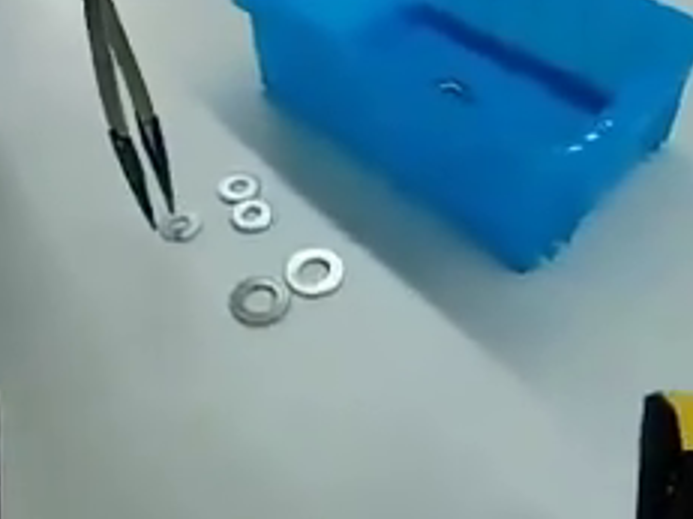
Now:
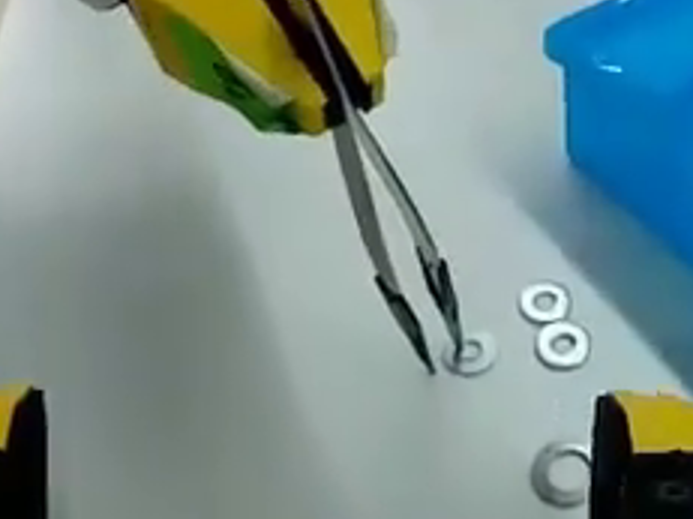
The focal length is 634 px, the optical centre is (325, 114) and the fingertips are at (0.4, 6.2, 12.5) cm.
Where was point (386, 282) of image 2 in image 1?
[119, 132]
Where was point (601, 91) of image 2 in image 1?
[284, 29]
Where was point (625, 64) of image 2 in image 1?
[307, 9]
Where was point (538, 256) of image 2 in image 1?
[233, 155]
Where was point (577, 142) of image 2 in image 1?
[268, 72]
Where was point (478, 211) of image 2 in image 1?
[190, 125]
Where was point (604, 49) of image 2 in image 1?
out of view
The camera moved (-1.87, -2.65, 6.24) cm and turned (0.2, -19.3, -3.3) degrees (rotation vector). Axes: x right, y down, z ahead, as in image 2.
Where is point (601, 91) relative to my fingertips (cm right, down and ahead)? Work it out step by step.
Match in image 1: (284, 29)
Lens distortion: too large to triangulate
Estimated depth ≈ 17.9 cm
Right of the camera ≈ 8.4 cm
Down from the camera ≈ -0.7 cm
From the fingertips = (right, down, depth) − fingertips = (8.4, -0.7, 17.9) − (0.4, 6.2, 12.5) = (8.0, -6.9, 5.4) cm
Between the fingers? no
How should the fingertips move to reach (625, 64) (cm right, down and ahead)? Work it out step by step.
Match in image 1: (307, 9)
Lens distortion: too large to triangulate
Estimated depth ≈ 21.3 cm
Right of the camera ≈ 11.0 cm
Down from the camera ≈ -1.8 cm
From the fingertips = (right, down, depth) − fingertips = (11.0, -1.8, 21.3) − (0.4, 6.2, 12.5) = (10.6, -8.0, 8.8) cm
Between the fingers? no
